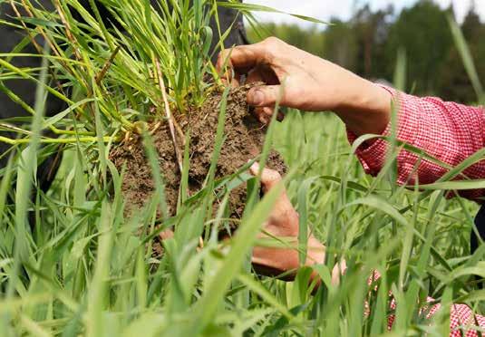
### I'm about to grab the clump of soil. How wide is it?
I'd put it at 0.155 m.

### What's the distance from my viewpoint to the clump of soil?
Approximately 1.161 m.

